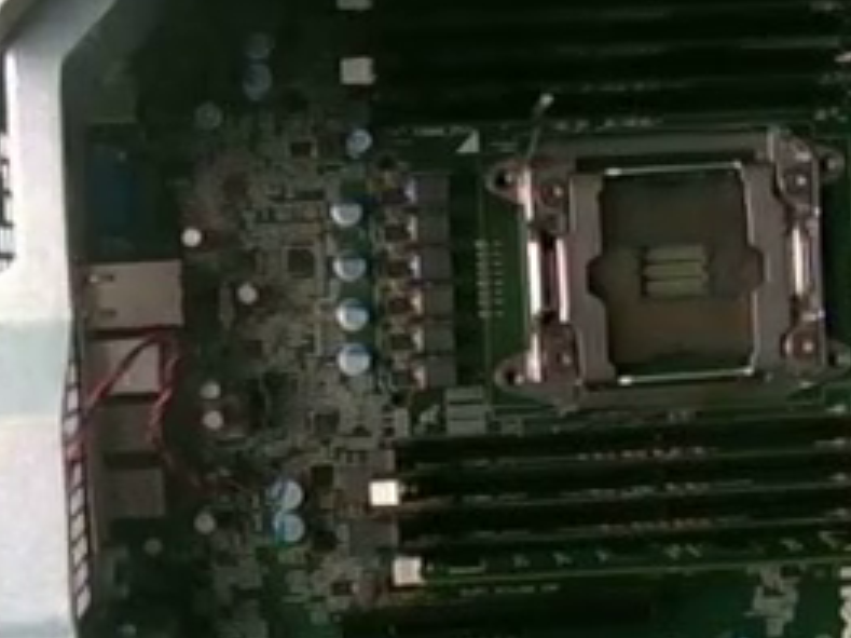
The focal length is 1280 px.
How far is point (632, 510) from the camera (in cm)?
35.9
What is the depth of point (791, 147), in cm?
35.8
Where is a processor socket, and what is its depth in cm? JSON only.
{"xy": [674, 244], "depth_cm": 35.9}
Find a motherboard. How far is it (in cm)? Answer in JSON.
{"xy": [632, 429], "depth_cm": 36.0}
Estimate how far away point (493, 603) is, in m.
0.361
